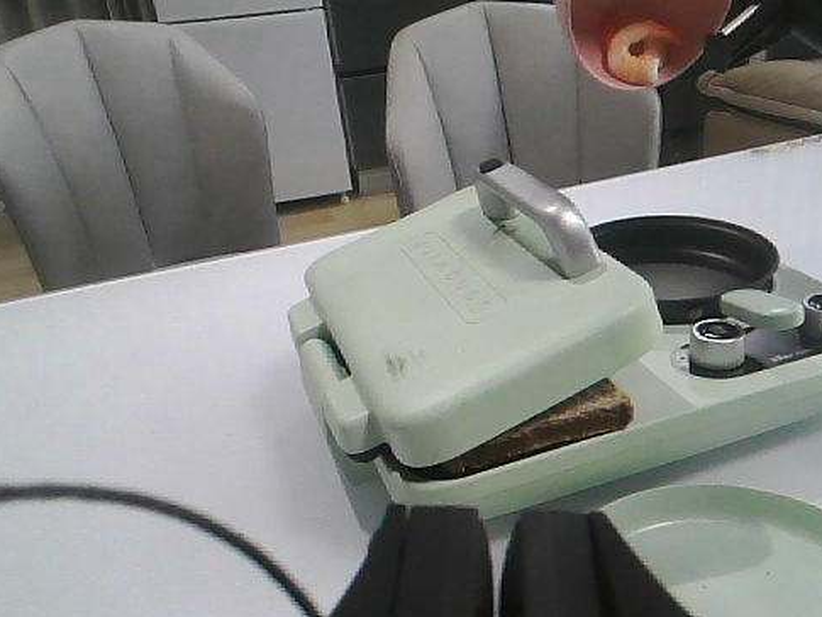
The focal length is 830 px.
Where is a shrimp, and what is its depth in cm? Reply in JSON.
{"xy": [636, 50], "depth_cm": 57.4}
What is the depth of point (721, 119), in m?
1.891
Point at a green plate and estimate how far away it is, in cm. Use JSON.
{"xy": [799, 592], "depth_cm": 42.1}
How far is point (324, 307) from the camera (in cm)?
54.5
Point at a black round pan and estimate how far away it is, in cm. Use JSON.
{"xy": [694, 258], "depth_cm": 67.3}
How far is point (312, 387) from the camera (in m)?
0.510
